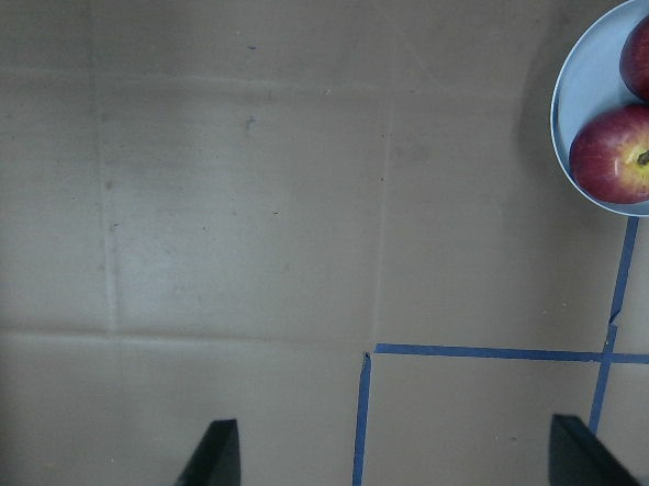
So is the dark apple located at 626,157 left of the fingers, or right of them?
Right, no doubt.

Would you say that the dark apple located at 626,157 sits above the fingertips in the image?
Yes.

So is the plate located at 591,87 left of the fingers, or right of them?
Right, no doubt.

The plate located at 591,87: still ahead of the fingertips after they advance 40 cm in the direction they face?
no

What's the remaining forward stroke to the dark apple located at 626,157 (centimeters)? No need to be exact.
Looks like 24 cm.

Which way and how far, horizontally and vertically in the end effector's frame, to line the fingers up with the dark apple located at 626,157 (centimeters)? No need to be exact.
Go 19 cm right and 10 cm up.

